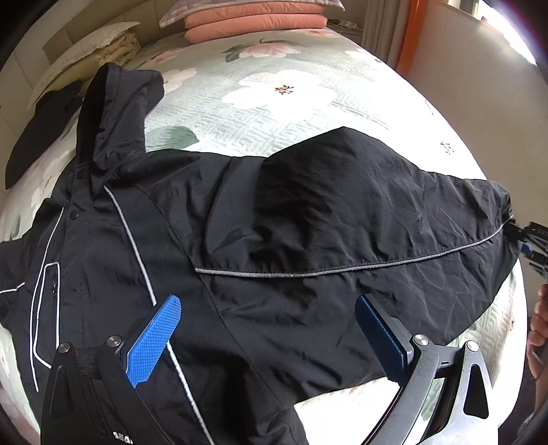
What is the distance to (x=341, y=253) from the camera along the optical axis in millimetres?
166

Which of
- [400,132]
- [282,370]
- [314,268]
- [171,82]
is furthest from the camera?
[171,82]

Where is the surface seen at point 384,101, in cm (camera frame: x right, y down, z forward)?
(23.2, -27.0, 32.7)

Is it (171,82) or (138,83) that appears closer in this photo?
(138,83)

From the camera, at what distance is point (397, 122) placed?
0.982 feet

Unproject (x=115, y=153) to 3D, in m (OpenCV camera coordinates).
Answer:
(-0.223, -0.114, 0.227)

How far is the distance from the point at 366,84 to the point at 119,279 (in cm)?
57.2

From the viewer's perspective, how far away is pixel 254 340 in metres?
0.145

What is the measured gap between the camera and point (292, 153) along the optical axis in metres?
0.200

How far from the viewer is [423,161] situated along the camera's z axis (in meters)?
0.260

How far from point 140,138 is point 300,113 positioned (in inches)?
10.12

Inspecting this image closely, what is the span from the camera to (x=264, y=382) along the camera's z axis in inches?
5.01

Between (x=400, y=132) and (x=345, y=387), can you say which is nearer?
(x=345, y=387)

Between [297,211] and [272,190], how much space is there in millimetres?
36

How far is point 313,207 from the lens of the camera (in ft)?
0.567

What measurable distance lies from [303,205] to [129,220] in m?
0.195

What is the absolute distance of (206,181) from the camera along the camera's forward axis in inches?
8.79

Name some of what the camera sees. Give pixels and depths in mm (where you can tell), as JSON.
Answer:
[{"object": "cream pillow", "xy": [88, 48]}, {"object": "green floral quilt", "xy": [274, 102], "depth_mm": 323}, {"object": "large black hooded jacket", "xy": [213, 219], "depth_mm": 192}, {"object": "dark folded garment", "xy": [37, 126]}]
